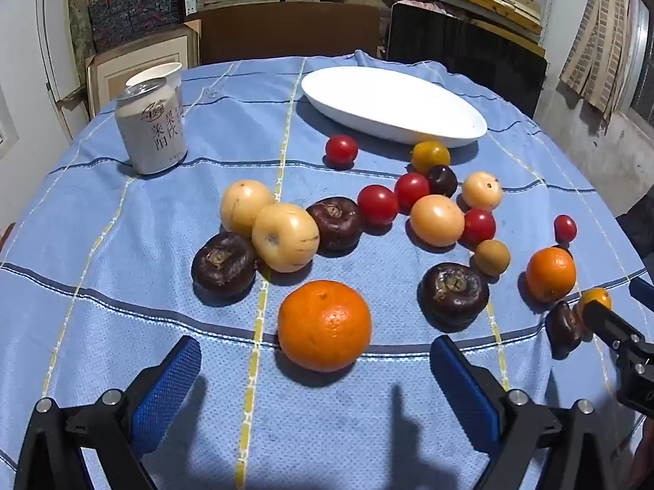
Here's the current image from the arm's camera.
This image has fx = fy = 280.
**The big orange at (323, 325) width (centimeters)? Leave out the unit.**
4.4

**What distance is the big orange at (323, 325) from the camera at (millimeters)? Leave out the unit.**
119

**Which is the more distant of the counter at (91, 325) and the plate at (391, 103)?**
plate

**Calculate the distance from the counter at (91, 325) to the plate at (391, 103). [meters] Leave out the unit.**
0.440

